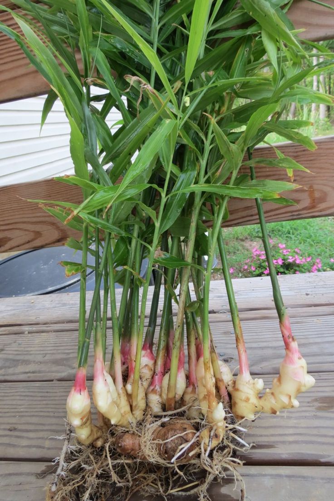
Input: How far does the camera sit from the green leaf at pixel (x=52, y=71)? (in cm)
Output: 39 centimeters
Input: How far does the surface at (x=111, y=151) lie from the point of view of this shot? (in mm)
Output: 476 millimeters
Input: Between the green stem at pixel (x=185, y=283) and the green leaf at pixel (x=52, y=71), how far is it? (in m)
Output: 0.27 meters
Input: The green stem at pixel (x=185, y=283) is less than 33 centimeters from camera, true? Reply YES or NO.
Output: NO
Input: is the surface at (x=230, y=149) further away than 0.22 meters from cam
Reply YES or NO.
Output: YES
